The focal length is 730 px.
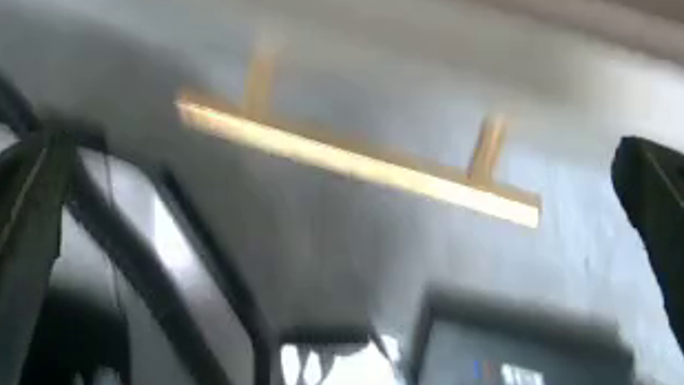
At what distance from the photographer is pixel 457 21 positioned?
194mm

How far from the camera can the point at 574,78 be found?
19.7cm

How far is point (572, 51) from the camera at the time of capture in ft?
0.644

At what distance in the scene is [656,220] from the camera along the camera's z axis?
4.60 inches

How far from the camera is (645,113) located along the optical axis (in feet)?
0.654

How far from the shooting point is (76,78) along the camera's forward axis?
0.353 m
